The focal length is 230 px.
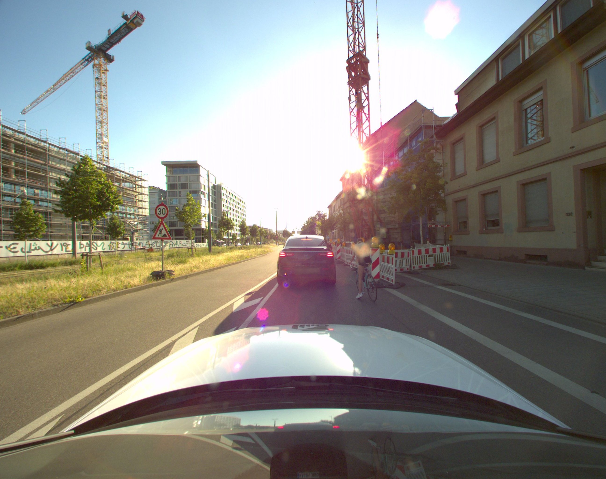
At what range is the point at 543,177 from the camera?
941cm

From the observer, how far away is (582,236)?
27.0 ft

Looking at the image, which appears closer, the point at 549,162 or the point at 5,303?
the point at 5,303

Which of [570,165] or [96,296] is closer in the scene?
[96,296]

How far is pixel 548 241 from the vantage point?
9297 mm

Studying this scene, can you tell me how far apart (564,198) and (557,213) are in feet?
1.97

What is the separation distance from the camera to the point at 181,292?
669cm

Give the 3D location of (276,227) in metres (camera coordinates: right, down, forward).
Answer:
(-9.95, -3.46, 73.96)

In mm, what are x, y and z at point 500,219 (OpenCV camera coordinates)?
(9787, -903, 11455)

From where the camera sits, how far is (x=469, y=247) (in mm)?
13647

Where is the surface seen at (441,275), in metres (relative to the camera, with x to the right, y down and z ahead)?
(5.40, 1.49, 9.11)

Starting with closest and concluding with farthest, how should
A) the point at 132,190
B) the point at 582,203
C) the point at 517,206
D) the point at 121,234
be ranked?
the point at 582,203
the point at 517,206
the point at 121,234
the point at 132,190

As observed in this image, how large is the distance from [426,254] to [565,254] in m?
4.95

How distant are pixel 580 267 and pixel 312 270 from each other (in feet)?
32.3

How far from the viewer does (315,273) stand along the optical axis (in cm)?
704

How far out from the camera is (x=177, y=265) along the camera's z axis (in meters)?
12.4

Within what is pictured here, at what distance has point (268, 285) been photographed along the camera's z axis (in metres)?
7.73

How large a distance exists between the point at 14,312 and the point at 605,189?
1745 cm

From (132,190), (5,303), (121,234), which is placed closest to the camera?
(5,303)

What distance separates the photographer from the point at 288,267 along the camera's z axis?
7.17 m

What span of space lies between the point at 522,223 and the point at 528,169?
7.71 ft

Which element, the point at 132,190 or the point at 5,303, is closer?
the point at 5,303

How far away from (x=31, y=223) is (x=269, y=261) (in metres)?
24.0
